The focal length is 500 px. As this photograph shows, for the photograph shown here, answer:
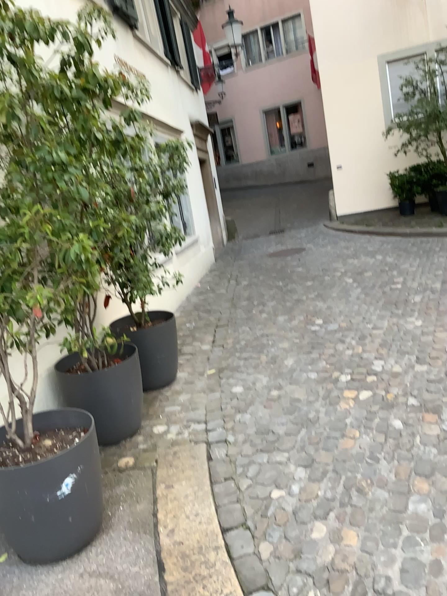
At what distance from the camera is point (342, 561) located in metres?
2.02

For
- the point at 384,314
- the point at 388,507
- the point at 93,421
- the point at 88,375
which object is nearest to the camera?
the point at 388,507

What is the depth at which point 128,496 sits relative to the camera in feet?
8.64

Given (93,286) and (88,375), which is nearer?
(93,286)

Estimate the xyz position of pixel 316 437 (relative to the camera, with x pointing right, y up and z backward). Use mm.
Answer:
(536, -822, -2893)

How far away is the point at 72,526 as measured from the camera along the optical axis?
2.21 metres

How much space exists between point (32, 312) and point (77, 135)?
0.84 metres

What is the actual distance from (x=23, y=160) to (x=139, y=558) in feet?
6.05

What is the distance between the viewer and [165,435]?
3.21 metres

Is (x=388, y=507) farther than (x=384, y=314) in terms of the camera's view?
No

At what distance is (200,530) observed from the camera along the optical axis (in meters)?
2.30

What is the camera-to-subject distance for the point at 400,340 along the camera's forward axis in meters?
4.06

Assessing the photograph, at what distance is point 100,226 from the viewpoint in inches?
97.6

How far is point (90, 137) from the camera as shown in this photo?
240 centimetres

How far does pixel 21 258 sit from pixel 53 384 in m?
1.22

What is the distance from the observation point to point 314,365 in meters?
3.88

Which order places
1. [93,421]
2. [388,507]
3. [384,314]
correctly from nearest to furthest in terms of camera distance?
[388,507]
[93,421]
[384,314]

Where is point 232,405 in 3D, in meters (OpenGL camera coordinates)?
(0.06, -0.76, -3.49)

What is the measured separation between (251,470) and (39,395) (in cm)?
151

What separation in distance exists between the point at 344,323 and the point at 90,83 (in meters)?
3.19

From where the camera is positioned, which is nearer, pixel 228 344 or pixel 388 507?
pixel 388 507

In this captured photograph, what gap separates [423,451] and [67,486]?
1776 millimetres

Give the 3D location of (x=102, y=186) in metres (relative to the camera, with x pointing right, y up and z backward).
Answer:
(-0.57, 0.51, -2.32)
